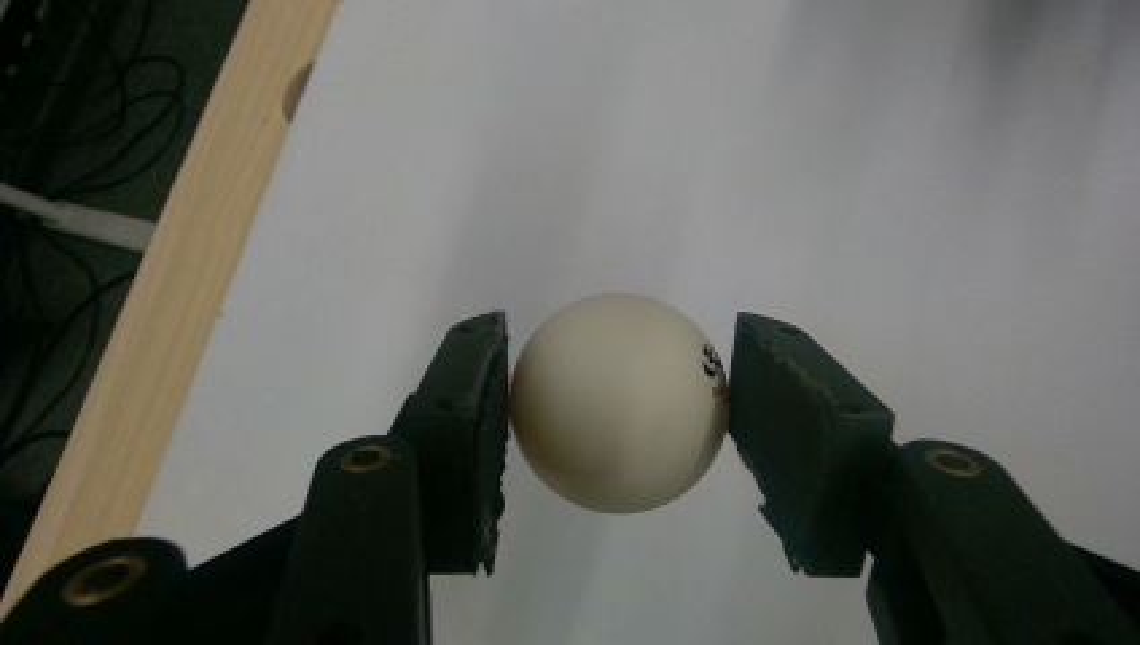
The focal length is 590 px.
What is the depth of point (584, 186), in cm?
29.1
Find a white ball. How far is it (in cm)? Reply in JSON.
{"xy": [619, 401], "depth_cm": 8.3}
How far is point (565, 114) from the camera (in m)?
0.305
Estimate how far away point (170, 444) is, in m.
0.319
